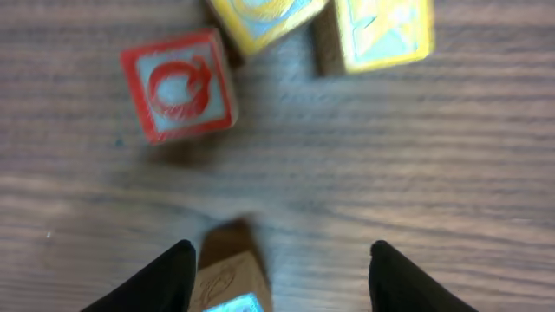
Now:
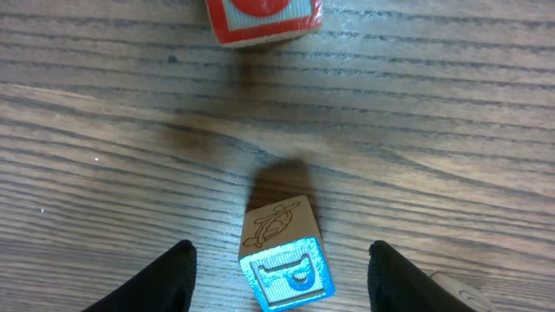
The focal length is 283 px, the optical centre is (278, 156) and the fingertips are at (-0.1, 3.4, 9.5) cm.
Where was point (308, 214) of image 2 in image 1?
[250, 270]
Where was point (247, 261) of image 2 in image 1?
out of view
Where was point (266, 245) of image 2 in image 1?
[210, 305]
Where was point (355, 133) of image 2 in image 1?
[288, 194]
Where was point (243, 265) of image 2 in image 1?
out of view
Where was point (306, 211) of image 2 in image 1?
[248, 267]
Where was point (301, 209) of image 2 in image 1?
[244, 266]
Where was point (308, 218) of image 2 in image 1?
[249, 275]
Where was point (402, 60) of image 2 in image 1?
[319, 132]
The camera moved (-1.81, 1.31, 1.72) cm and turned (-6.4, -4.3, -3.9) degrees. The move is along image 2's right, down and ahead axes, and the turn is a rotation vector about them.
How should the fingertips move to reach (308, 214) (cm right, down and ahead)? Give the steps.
Match in image 1: (250, 270)
Lens distortion: small
With the camera's turn undone = (250, 270) rotated by (6.4, 4.3, 3.9) degrees = (266, 233)
Disparity in x = 266 − 308 = -42 px
Pixels from centre = 266 − 278 = -12 px
Depth = (focal length × move right − pixels from centre × move ahead) ÷ disparity = (283 × (-1.81) − (-12) × 1.72) ÷ (-42) = (-512.23 − (-20.64)) ÷ (-42) = -491.59 ÷ (-42) = 11.7 cm
Right of the camera = (x − centre x) × depth ÷ focal length = (308 − 278) × 11.7 ÷ 283 = 1.2 cm
Down from the camera = (y − centre y) × depth ÷ focal length = (214 − 156) × 11.7 ÷ 283 = 2.4 cm
Offset = (right, down, depth) − fingertips = (1.2, 2.4, 11.7) − (-0.1, 3.4, 9.5) = (1.3, -1.0, 2.2) cm
Is that point where the fingertips would close? no
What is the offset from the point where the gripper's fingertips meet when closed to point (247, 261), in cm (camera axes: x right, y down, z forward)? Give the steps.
Match in image 1: out of view, so can't triangulate
Estimated depth ≈ 10.1 cm
Right of the camera = (x − centre x) × depth ÷ focal length = (247 − 278) × 10.1 ÷ 283 = -1.1 cm
Down from the camera = (y − centre y) × depth ÷ focal length = (261 − 156) × 10.1 ÷ 283 = 3.7 cm
Offset = (right, down, depth) − fingertips = (-1.1, 3.7, 10.1) − (-0.1, 3.4, 9.5) = (-1.0, 0.3, 0.6) cm
Is that point where the fingertips would close? yes
